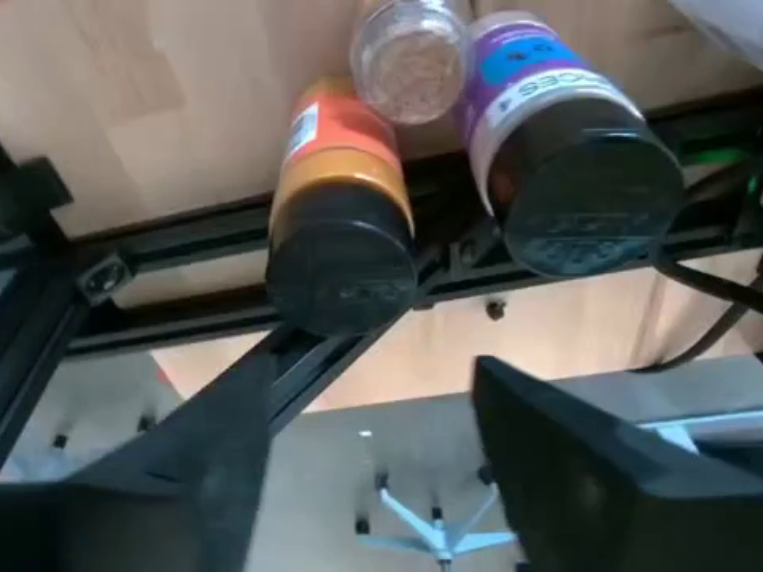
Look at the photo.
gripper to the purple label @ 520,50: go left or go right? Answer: right
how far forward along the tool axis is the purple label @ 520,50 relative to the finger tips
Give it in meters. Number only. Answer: 0.090
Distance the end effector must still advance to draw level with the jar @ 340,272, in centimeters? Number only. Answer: 5.0
